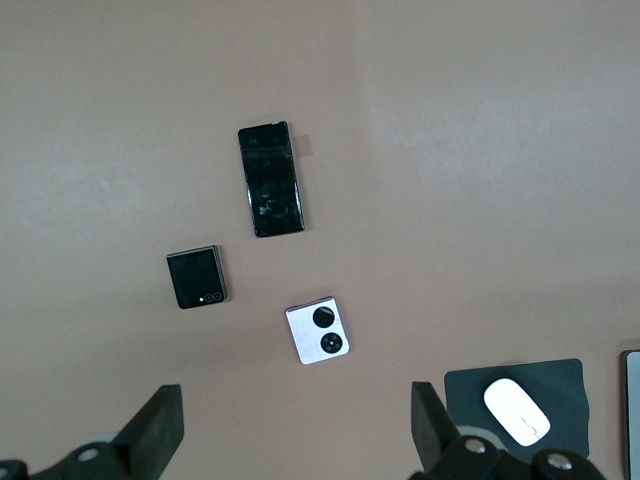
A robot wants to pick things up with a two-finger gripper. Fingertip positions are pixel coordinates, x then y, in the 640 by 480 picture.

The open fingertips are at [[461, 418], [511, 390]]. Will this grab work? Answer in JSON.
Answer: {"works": false, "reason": "finger_hits_object"}

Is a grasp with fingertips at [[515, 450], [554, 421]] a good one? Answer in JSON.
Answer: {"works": false, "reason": "slips"}

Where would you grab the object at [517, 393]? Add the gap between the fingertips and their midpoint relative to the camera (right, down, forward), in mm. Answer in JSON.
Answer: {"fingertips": [[491, 423], [533, 392]], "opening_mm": 79, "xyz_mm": [286, 247, 582]}

